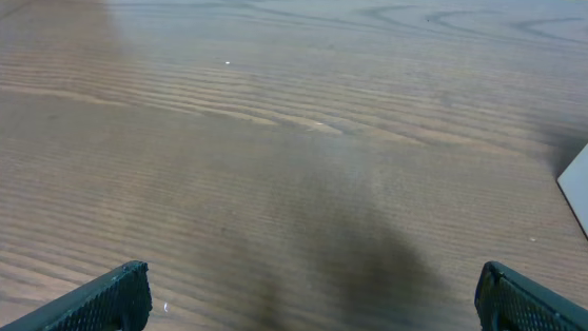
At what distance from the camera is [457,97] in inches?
13.49

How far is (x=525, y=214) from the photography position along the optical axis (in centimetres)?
24.9

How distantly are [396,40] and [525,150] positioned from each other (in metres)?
0.21

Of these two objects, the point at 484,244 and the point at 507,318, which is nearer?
the point at 507,318

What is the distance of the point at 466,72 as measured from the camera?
1.218 feet

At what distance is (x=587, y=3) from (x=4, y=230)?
2.398ft

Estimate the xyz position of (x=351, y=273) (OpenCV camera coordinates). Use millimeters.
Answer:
(38, 72, 227)

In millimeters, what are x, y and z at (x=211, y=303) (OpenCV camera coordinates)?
(-52, 87, 220)

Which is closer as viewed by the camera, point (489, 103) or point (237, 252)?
point (237, 252)

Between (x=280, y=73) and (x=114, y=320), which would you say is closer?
(x=114, y=320)

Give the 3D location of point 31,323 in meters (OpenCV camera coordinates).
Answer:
(-0.047, 0.028, 0.063)

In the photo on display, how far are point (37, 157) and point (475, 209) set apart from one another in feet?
1.23

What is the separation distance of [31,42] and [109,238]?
14.03 inches

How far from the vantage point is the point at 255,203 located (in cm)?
26.8

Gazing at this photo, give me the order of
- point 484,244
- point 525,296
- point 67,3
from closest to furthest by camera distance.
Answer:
point 525,296 → point 484,244 → point 67,3

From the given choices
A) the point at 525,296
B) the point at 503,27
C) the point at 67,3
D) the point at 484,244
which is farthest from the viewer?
the point at 67,3

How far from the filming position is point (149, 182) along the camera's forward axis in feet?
0.94

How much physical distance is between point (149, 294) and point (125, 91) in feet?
1.08

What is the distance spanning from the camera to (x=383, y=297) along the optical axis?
0.707 feet

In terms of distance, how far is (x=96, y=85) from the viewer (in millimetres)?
381

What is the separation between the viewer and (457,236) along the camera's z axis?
24.0 centimetres

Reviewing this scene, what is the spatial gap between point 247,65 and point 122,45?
0.564 feet

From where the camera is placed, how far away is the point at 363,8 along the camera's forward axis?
1.571 ft
